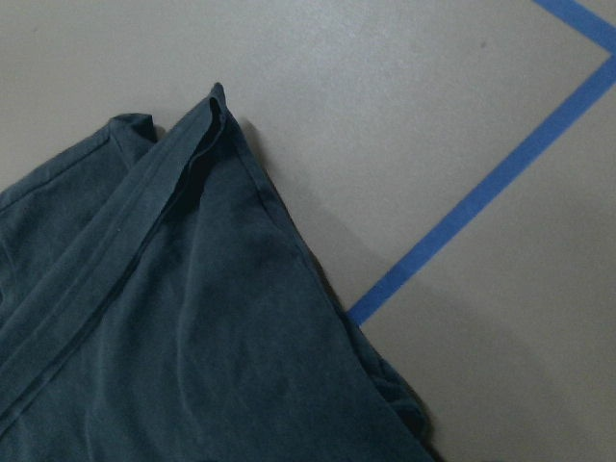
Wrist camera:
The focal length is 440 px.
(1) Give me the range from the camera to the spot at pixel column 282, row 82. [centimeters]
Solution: 25.7 centimeters
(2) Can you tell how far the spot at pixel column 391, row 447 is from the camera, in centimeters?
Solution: 18.3 centimeters
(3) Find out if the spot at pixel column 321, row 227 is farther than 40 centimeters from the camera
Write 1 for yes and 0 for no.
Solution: 0
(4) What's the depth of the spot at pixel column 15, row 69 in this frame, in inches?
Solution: 13.5 inches
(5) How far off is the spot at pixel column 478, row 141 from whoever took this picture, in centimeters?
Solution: 21.4 centimeters
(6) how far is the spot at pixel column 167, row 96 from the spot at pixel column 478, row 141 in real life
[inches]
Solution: 7.5 inches
